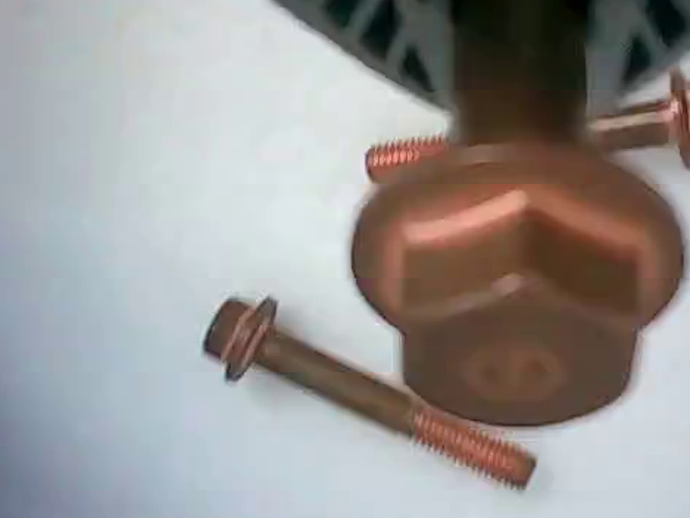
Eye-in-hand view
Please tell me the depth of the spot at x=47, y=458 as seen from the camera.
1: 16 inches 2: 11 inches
2
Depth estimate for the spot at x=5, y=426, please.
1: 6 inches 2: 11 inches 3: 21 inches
2
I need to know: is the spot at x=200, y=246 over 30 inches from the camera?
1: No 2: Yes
1
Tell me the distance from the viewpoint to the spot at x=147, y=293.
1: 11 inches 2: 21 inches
1
